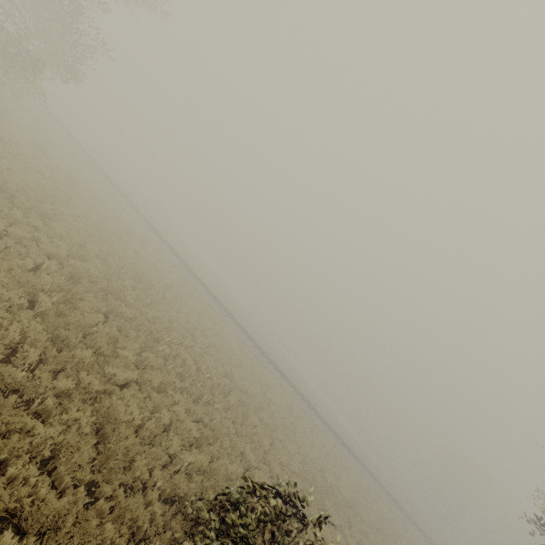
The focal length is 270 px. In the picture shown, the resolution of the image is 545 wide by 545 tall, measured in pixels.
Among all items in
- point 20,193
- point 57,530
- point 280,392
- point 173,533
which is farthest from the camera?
point 280,392

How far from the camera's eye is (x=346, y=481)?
19.5 m

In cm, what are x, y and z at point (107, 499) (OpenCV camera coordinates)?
(-333, 458, 550)

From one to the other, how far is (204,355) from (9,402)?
36.0ft

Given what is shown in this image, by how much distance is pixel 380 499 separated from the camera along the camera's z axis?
2564cm

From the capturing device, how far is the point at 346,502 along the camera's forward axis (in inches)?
669

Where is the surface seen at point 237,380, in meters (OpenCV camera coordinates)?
(-2.12, 6.46, 16.34)

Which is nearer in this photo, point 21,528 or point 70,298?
point 21,528

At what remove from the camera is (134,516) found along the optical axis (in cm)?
496

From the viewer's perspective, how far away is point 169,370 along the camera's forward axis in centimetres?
1060

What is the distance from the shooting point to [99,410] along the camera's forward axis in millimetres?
6285

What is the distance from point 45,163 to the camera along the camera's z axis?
1727 cm

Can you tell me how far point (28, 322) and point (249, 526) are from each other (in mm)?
6840

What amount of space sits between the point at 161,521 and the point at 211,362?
931cm

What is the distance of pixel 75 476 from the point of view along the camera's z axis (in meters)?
5.17

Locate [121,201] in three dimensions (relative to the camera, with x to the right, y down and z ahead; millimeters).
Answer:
(-15323, -7208, 27625)

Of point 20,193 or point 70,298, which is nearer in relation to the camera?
point 70,298

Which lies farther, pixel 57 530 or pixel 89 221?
pixel 89 221

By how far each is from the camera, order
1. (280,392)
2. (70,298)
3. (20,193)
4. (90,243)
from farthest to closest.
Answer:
1. (280,392)
2. (90,243)
3. (20,193)
4. (70,298)
